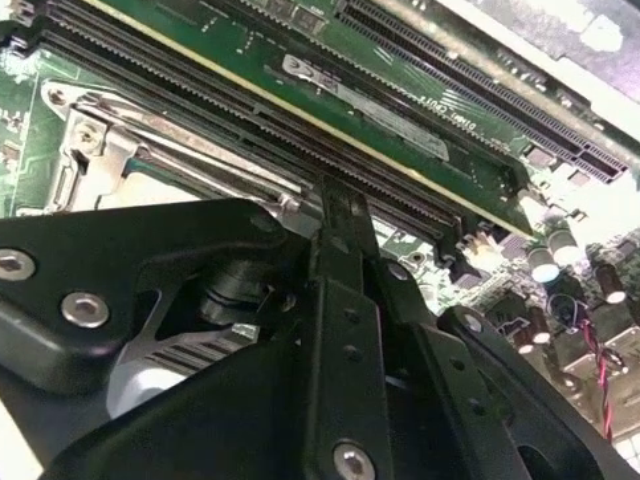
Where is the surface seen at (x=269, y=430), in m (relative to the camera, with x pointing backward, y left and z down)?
(-0.071, 0.007, 0.026)

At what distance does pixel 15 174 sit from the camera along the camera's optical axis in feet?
0.578

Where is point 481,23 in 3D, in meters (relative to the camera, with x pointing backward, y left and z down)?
(-0.064, -0.020, -0.026)

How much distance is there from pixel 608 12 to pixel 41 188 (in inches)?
6.97

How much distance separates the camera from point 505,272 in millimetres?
188

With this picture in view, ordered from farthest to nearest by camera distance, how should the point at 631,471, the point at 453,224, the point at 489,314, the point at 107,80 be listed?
the point at 489,314
the point at 453,224
the point at 107,80
the point at 631,471

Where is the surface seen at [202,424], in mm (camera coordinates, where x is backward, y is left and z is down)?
(-67, 15, 24)

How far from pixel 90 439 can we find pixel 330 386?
3.1 centimetres

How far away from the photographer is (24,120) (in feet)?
0.529

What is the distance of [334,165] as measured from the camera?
0.161 metres

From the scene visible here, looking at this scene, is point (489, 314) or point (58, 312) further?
point (489, 314)

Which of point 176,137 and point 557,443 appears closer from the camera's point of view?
point 557,443

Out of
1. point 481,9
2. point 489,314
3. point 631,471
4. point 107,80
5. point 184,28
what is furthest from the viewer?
point 489,314

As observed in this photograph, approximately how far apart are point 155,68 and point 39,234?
0.268 feet

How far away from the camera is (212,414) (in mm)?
69

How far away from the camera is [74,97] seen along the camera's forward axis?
15.3 cm

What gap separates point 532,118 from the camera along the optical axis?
0.458ft

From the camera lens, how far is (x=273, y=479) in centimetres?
6.5

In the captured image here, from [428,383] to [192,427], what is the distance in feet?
0.133

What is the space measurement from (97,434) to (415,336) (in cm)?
5.8

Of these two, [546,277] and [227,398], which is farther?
[546,277]

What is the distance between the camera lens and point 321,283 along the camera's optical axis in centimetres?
9.7

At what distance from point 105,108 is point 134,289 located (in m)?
0.097
